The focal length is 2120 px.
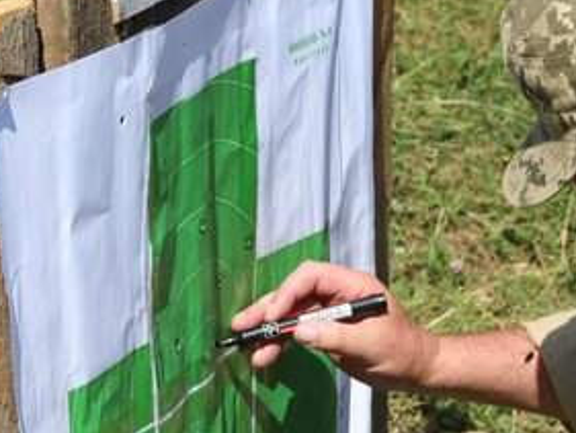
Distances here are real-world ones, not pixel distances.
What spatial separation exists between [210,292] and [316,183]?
0.33m

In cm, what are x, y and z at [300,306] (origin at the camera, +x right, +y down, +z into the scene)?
(2, 12, 283)

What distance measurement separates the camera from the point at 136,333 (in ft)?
8.16

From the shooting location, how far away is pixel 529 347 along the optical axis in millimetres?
3063

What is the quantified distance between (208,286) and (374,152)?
0.56 meters

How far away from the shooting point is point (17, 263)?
2.22 metres

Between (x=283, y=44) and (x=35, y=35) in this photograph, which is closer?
(x=35, y=35)

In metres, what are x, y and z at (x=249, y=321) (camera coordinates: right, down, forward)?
(-0.05, 0.14, 2.75)

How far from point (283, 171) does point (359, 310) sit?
0.72 feet

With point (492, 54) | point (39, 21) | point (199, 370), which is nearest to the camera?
point (39, 21)

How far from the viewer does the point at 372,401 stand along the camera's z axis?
3.23m

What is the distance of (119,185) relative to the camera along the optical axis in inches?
94.1

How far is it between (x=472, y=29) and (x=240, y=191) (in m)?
2.77

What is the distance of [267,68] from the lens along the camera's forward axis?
274 cm

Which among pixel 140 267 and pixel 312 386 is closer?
pixel 140 267

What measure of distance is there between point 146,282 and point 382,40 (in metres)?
0.77

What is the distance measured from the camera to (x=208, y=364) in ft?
8.84

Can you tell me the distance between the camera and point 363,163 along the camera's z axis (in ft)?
10.1

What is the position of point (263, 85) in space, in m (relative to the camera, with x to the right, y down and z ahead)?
(-0.03, -0.17, 2.74)

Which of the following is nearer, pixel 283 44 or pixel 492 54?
pixel 283 44

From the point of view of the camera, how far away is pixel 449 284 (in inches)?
176

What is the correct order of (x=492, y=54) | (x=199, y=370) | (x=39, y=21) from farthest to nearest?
1. (x=492, y=54)
2. (x=199, y=370)
3. (x=39, y=21)

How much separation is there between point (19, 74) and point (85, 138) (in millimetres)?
132
